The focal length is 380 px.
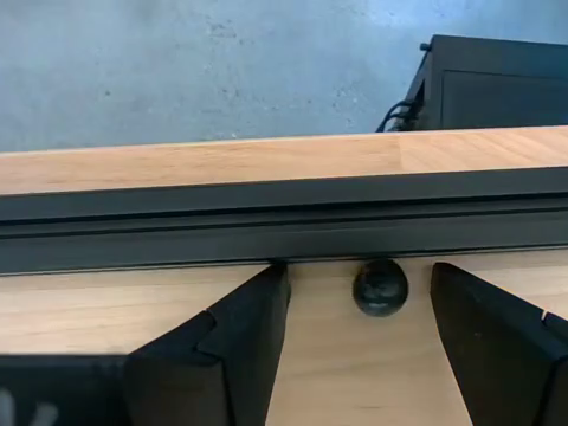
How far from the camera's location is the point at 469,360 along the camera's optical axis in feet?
0.269

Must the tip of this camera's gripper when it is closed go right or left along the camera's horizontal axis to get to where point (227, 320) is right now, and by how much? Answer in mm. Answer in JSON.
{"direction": "left", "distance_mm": 30}

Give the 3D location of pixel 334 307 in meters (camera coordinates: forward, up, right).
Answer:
(0.107, -0.027, 0.014)

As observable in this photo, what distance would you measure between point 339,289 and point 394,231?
2.4cm

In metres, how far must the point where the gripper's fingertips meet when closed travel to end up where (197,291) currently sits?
0.045

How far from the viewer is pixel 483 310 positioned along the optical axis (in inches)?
2.99

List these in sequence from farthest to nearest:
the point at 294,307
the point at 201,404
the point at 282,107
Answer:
the point at 282,107, the point at 294,307, the point at 201,404

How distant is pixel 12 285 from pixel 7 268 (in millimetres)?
15

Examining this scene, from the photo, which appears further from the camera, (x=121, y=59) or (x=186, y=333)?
(x=121, y=59)

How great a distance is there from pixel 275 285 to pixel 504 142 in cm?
7.7

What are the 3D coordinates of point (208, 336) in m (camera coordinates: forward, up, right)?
(0.066, -0.021, -0.013)

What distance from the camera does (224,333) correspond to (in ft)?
0.224

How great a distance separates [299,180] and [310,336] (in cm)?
4.4

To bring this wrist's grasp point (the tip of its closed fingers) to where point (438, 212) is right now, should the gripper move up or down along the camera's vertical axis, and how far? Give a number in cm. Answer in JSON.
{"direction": "up", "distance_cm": 2.1}

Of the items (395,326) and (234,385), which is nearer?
(234,385)

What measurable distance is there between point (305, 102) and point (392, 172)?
73.5cm

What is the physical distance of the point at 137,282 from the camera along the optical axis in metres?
0.115

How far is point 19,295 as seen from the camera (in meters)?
0.118

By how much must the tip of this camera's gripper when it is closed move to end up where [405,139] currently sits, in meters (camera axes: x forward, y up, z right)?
(0.000, 0.042, 0.016)

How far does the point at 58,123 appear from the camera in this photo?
2.779ft

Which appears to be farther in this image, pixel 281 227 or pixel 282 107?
pixel 282 107

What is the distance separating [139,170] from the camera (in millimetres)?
114

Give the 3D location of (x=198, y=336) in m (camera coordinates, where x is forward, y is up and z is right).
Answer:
(0.066, -0.021, -0.014)

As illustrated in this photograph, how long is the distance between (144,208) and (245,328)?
0.157ft

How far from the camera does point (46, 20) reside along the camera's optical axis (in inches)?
35.16

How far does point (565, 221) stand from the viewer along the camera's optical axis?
9.4cm

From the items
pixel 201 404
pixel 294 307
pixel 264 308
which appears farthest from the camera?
pixel 294 307
